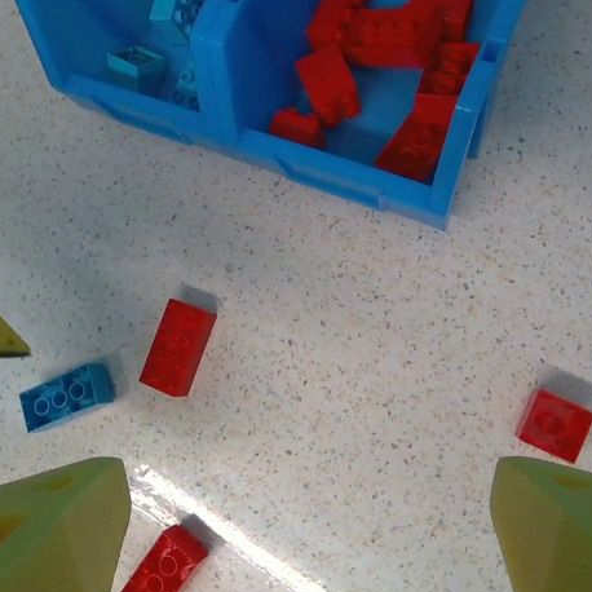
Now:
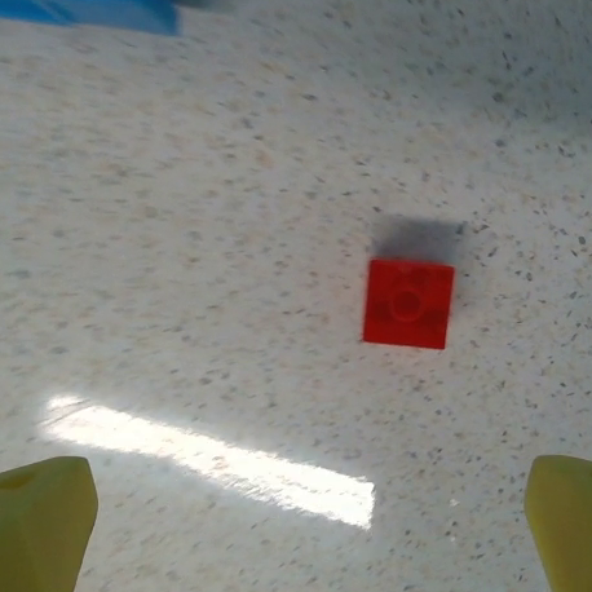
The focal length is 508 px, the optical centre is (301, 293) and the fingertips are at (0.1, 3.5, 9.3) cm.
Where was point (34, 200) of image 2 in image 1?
[313, 300]
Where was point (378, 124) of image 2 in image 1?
[553, 307]
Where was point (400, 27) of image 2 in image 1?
[577, 253]
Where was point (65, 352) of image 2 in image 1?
[301, 400]
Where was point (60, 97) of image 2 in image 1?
[350, 243]
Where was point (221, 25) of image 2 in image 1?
[462, 226]
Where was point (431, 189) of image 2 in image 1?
[582, 356]
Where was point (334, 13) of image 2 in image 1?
[536, 236]
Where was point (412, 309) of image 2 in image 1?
[557, 431]
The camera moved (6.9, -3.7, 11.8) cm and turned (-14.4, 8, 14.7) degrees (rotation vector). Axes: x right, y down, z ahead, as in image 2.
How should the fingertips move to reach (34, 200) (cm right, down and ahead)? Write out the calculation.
Same point in image 1: (313, 300)
Lens distortion: small
Without the rotation = (313, 300) rotated by (14.4, -8, -14.7) degrees = (226, 177)
Parallax in x = 226 - 34 = 192 px
Pixels from centre = 226 - 301 = -75 px
Depth = (focal length * move right - pixels from centre * move ahead) / parallax = (508 * 6.9 - (-75) * 11.8) / 192 = (3505.2 - (-885)) / 192 = 4390.2 / 192 = 22.9 cm
Right of the camera ~ -12.2 cm
Down from the camera ~ -4.2 cm
From the fingertips = (right, down, depth) - fingertips = (-12.2, -4.2, 22.9) - (0.1, 3.5, 9.3) = (-12.3, -7.7, 13.6) cm
Would closing now pinch that exact spot? no
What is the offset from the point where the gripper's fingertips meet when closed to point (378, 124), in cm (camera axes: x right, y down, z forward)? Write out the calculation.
Same point in image 1: (553, 307)
Lens distortion: small
Without the rotation = (553, 307) rotated by (14.4, -8, -14.7) degrees = (457, 126)
Parallax in x = 457 - 378 = 79 px
Pixels from centre = 457 - 301 = 156 px
Depth = (focal length * move right - pixels from centre * move ahead) / parallax = (508 * 6.9 - 156 * 11.8) / 79 = (3505.2 - 1840.8) / 79 = 1664.4 / 79 = 21.1 cm
Right of the camera = (x - centre x) * depth / focal length = (378 - 301) * 21.1 / 508 = 3.2 cm
Down from the camera = (y - centre y) * depth / focal length = (124 - 293) * 21.1 / 508 = -7.0 cm
From the fingertips = (right, down, depth) - fingertips = (3.2, -7.0, 21.1) - (0.1, 3.5, 9.3) = (3.1, -10.5, 11.8) cm
Would closing now pinch that exact spot? no
